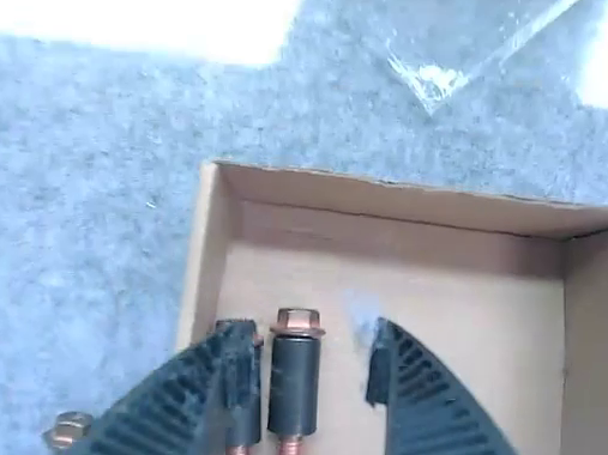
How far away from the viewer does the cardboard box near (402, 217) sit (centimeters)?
21.5cm

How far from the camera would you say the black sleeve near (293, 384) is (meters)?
0.193m

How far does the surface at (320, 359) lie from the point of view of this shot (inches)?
8.3in

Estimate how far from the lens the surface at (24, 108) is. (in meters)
0.219m

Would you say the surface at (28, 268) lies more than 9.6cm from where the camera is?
yes

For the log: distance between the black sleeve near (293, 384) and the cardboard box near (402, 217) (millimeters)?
78mm

